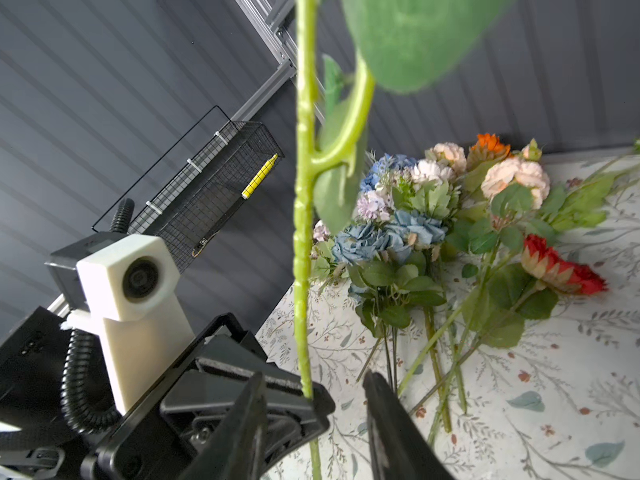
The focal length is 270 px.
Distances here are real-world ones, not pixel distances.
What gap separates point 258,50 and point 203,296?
0.605 metres

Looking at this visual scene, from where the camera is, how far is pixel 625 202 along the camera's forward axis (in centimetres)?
35.2

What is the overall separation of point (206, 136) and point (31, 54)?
0.312m

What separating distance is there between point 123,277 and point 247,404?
0.087 metres

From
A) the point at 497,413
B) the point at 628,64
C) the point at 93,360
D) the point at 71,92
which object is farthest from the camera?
the point at 71,92

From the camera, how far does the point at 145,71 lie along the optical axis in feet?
1.852

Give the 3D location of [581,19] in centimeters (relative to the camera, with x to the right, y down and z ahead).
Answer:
(33.3, -26.2, 33.9)

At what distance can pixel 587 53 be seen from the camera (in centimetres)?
36.0

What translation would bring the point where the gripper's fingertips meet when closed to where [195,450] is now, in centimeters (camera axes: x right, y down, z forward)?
(-6.2, 5.3, 4.5)

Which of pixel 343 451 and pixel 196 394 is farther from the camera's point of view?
pixel 343 451

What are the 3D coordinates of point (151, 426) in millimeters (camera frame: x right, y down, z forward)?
(-81, 84, 131)

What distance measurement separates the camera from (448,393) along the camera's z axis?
1.148 feet

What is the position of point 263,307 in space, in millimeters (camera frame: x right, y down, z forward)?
(-166, 182, 785)

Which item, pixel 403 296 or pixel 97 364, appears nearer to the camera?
pixel 97 364

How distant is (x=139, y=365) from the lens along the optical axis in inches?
5.71

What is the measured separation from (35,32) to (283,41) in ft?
1.582

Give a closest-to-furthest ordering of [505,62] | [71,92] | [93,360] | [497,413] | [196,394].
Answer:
1. [196,394]
2. [93,360]
3. [497,413]
4. [505,62]
5. [71,92]

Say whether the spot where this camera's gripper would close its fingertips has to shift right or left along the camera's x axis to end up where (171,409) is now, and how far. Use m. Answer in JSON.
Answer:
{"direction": "left", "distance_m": 0.069}

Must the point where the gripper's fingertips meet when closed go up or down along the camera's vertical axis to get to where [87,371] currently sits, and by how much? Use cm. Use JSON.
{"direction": "down", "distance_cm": 2.4}

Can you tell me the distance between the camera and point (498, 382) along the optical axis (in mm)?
326

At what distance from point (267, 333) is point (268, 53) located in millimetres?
676

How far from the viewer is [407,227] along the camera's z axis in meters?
0.416

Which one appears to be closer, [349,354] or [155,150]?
[349,354]

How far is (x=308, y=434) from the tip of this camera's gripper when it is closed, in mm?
48

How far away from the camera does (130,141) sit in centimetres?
57.1

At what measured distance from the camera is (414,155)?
2.380ft

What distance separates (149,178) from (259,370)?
610mm
